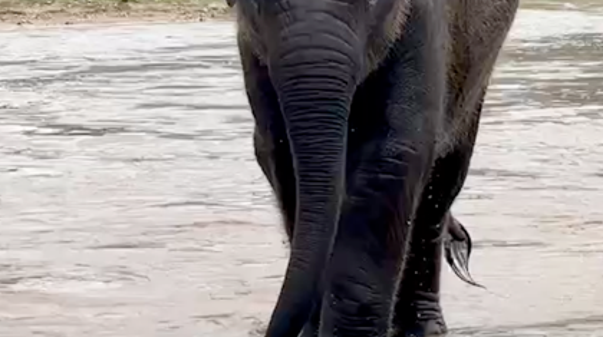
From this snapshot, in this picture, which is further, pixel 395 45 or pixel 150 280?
pixel 150 280

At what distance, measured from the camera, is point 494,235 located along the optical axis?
29.5ft

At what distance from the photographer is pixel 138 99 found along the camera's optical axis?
16465 mm

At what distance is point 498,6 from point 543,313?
4.33ft

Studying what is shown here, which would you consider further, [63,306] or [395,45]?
[63,306]

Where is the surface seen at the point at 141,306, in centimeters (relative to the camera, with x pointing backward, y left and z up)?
(-733, 68, -59)

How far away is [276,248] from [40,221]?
5.16ft

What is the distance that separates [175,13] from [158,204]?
2239 centimetres

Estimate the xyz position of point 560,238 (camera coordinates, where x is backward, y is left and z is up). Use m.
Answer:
(-8.85, -1.35, -0.37)

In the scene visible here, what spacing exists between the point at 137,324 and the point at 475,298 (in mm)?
1534

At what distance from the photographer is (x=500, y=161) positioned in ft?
39.0

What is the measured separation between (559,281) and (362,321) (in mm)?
2113

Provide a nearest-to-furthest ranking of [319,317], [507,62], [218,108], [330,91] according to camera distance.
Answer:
1. [330,91]
2. [319,317]
3. [218,108]
4. [507,62]

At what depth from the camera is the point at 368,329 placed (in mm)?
5922

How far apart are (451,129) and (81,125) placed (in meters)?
8.04

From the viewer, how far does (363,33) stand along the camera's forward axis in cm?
537

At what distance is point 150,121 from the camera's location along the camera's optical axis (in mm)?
14538

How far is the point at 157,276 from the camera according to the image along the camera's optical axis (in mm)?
7960

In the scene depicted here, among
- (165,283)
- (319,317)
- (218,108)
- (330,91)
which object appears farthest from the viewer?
(218,108)

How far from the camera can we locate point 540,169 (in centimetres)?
1144

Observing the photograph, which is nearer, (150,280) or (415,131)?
(415,131)

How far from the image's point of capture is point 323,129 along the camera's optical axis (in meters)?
5.20

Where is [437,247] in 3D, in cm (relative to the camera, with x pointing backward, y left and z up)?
(-713, -57, -33)
